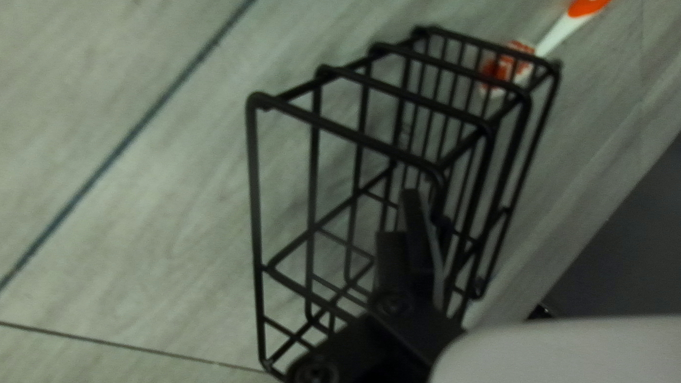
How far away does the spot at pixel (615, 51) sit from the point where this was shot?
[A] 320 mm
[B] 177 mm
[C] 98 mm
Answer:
A
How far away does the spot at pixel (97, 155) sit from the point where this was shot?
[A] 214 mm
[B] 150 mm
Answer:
B
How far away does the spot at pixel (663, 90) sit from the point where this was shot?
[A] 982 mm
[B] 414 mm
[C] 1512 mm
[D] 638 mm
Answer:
B
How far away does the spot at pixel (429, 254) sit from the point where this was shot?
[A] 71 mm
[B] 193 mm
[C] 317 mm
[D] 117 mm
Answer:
D
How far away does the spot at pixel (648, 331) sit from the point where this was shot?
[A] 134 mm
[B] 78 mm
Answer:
B
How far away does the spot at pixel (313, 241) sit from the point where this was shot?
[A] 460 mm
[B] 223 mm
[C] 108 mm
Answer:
B
